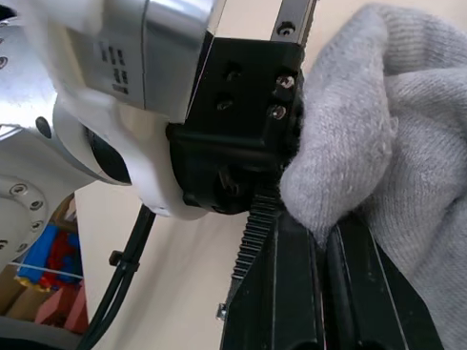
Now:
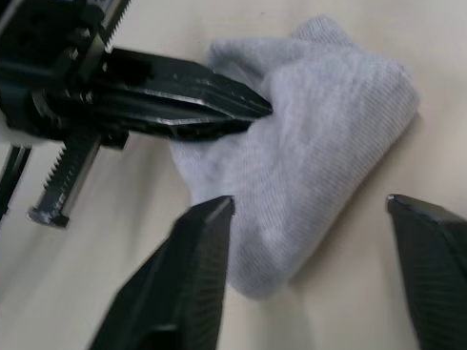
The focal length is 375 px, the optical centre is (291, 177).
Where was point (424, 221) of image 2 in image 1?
on the gripper
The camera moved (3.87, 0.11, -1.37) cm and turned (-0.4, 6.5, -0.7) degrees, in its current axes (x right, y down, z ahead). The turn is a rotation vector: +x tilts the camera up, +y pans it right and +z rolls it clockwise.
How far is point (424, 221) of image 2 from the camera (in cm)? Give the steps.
In image 1: it moves with the camera, so can't triangulate
Depth by eye ≈ 8.4 cm
